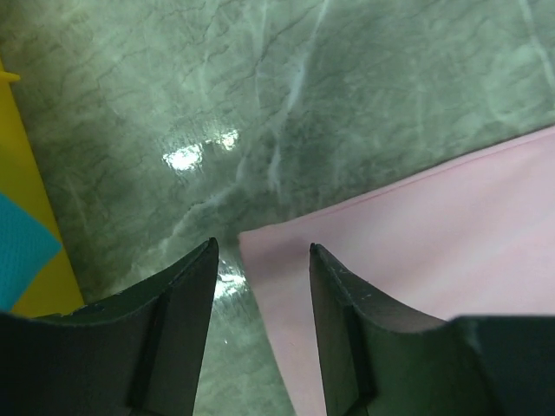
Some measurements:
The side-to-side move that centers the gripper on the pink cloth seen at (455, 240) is 9.9 centimetres right.
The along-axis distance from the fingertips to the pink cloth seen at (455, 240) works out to 2.0 centimetres.
